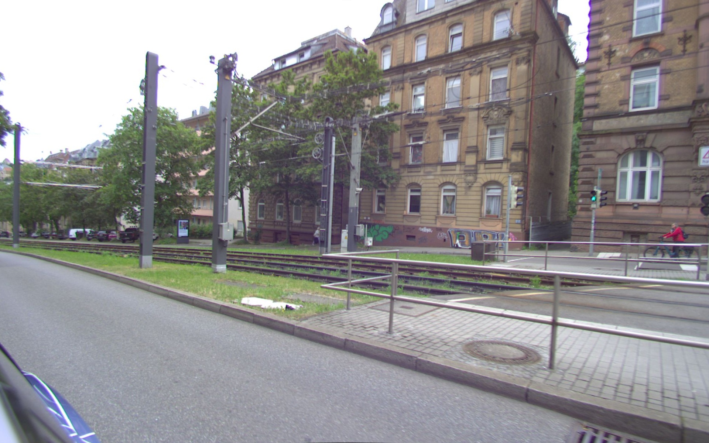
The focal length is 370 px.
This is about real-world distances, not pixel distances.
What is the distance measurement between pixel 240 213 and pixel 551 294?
42.1 meters

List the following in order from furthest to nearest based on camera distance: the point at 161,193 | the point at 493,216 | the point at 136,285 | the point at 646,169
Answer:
the point at 161,193 → the point at 493,216 → the point at 646,169 → the point at 136,285

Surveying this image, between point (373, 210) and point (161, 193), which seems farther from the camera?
point (161, 193)

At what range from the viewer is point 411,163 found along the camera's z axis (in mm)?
27156

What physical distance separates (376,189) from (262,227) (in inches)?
413

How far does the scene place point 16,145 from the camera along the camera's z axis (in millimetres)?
27474

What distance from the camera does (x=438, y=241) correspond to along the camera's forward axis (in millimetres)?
25232

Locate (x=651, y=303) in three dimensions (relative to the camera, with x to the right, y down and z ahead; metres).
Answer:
(5.40, 1.44, 6.57)

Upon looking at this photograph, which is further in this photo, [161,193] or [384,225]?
[161,193]

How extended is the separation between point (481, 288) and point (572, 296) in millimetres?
2031

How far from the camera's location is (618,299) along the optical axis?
6934 mm

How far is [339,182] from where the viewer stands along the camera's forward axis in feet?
77.6

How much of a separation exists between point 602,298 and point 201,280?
369 inches

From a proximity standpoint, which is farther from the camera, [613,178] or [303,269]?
[613,178]

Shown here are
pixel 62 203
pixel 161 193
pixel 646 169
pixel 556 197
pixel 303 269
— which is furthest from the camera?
pixel 62 203

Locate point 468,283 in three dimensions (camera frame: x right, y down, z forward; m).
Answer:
(3.28, 1.69, 10.09)

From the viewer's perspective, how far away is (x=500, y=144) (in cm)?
2318

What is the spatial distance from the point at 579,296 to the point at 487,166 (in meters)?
17.2

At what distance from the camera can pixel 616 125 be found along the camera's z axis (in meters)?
19.1

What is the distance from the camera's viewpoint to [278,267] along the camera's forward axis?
13513mm

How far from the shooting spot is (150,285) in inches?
350

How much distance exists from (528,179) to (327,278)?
1674cm

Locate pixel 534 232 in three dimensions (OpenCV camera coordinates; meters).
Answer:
(11.32, 0.72, 22.42)
